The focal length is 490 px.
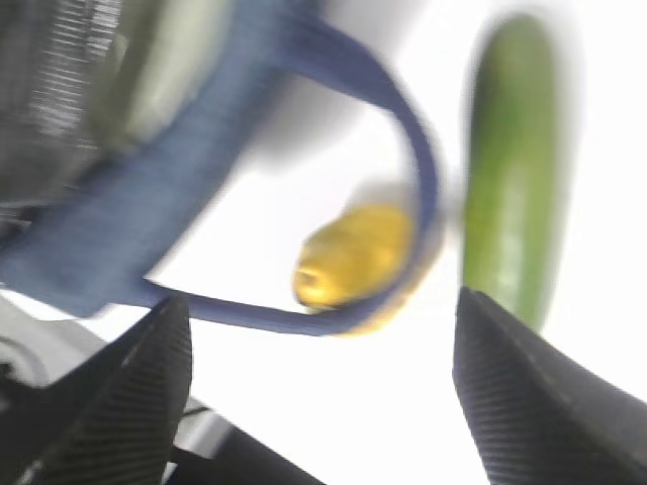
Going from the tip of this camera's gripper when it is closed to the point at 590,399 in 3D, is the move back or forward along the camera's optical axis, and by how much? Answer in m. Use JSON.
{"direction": "back", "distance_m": 0.046}

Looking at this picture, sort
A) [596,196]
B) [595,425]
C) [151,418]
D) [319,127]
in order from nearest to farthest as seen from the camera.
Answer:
[595,425], [151,418], [596,196], [319,127]

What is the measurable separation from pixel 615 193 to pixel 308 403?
0.854 feet

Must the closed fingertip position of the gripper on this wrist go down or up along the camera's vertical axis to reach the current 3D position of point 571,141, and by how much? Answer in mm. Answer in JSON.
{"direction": "up", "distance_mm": 67}

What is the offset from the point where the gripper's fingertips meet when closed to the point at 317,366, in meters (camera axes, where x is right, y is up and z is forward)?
(-0.005, -0.082, 0.256)

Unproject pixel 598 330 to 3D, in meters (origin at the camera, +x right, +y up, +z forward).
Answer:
(0.140, -0.055, 0.256)

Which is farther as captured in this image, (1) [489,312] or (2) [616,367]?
(2) [616,367]

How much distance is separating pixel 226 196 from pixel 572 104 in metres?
0.272

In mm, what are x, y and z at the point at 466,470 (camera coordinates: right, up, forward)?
(87, -152, 310)

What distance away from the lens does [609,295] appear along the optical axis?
0.825 ft

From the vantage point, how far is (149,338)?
0.095 metres

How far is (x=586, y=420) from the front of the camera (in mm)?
69

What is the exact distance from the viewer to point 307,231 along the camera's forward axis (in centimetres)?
37.0

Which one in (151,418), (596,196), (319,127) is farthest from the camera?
(319,127)

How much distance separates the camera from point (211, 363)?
455 mm

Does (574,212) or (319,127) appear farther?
(319,127)

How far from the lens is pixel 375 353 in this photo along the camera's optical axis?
0.343m

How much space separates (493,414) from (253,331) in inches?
13.32

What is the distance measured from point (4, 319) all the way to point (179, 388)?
1.977 ft

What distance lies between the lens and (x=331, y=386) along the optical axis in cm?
37.1

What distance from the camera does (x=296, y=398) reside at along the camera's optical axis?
394 mm

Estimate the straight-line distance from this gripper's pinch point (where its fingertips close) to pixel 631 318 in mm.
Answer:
198

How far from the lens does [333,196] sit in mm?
352

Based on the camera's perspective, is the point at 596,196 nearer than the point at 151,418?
No

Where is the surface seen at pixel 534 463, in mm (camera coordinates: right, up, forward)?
(34, -39, 81)

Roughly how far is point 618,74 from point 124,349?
0.250m

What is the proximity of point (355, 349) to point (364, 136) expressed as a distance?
0.490ft
